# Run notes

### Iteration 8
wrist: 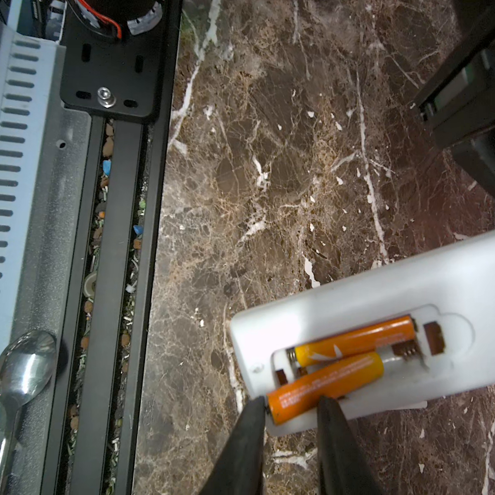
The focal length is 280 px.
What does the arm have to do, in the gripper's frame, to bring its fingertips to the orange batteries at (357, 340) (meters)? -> Head 0.025 m right, 0.019 m up and 0.013 m forward.
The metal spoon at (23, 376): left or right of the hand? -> That's left.

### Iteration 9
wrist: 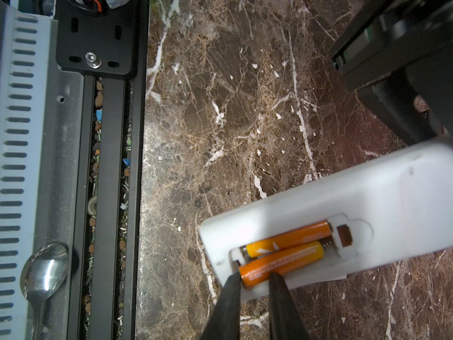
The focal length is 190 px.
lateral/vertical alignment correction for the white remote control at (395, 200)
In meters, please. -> Shift 0.064 m right and 0.041 m up.
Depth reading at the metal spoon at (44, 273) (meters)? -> Somewhere near 0.181 m.
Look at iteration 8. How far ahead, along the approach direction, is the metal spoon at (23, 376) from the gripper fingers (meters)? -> Estimated 0.079 m.

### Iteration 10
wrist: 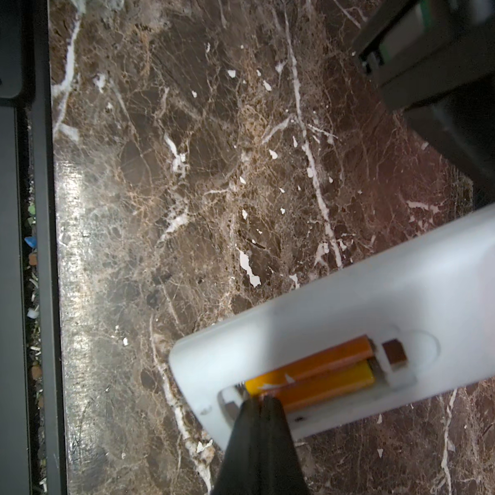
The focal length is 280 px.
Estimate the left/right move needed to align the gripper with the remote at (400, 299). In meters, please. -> 0.041 m right or so.
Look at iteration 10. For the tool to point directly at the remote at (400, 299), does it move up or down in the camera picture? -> The answer is up.
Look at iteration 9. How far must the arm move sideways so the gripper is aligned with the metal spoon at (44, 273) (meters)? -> It's 0.198 m left.
